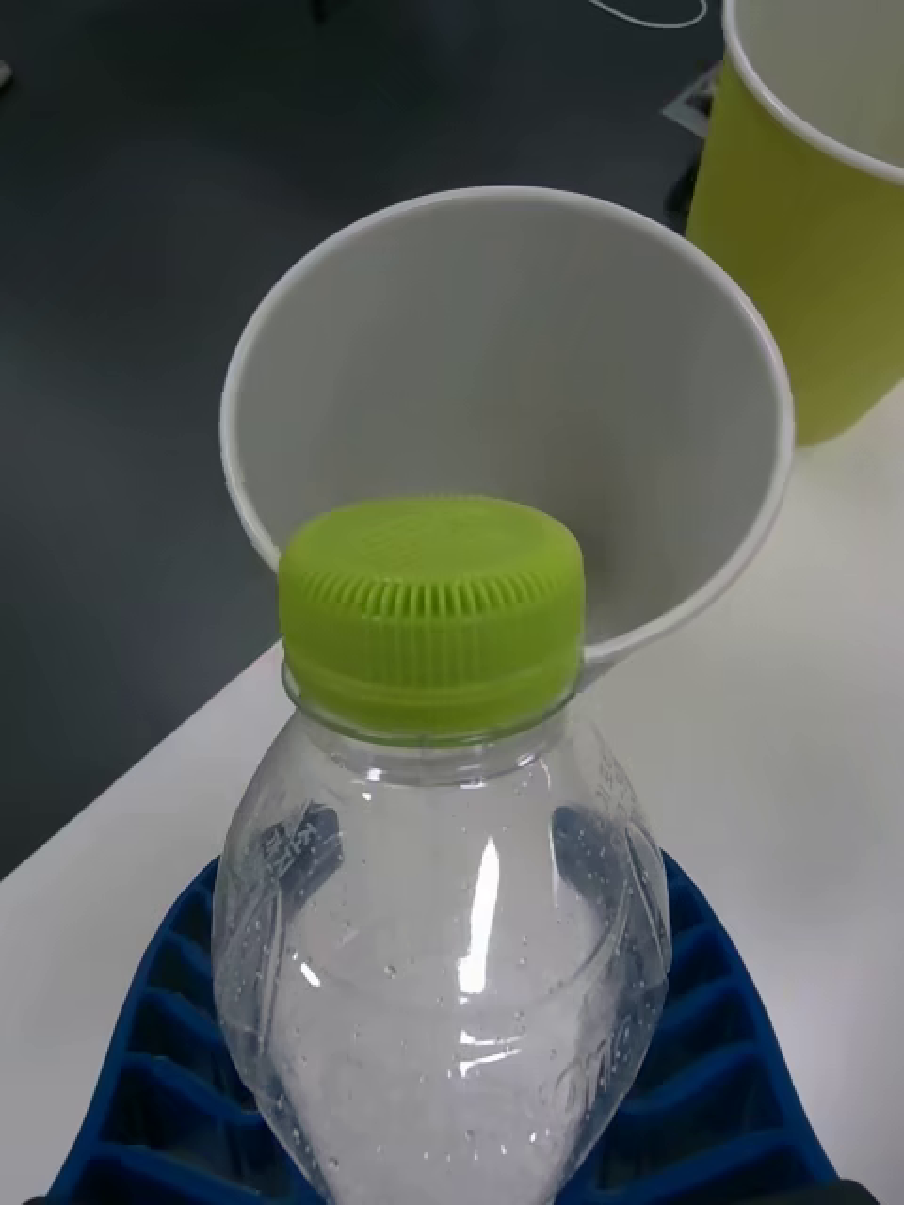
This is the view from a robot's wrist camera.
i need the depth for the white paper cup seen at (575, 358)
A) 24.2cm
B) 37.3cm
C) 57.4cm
B
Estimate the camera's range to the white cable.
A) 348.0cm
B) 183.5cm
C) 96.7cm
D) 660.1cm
B
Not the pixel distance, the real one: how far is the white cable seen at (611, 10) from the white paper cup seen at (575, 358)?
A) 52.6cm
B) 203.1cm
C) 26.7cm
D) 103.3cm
B
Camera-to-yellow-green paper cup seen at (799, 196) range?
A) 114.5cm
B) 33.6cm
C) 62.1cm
B
